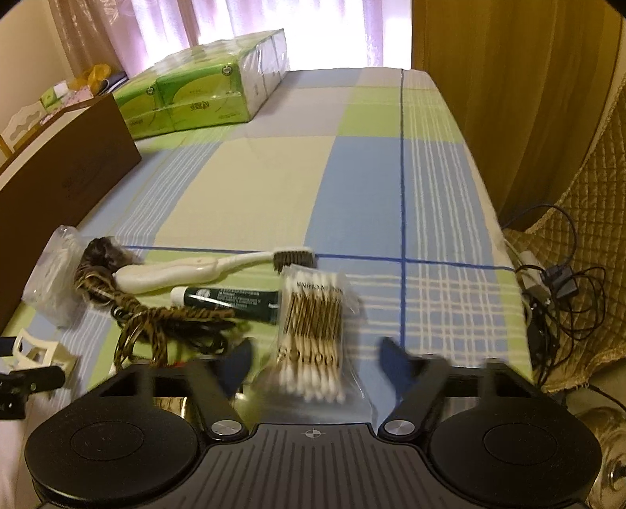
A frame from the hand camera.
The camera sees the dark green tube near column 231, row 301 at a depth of 19.2 cm.
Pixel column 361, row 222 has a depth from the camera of 23.7 cm.
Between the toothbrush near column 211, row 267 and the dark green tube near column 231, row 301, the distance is 3.8 cm.
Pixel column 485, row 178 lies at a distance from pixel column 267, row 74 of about 55.7 cm.
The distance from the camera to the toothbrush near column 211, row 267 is 21.5 cm.
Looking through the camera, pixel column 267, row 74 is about 41.0 cm away.
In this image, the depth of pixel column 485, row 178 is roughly 63.2 cm.
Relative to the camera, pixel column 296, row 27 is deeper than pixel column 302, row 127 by 61.5 cm.
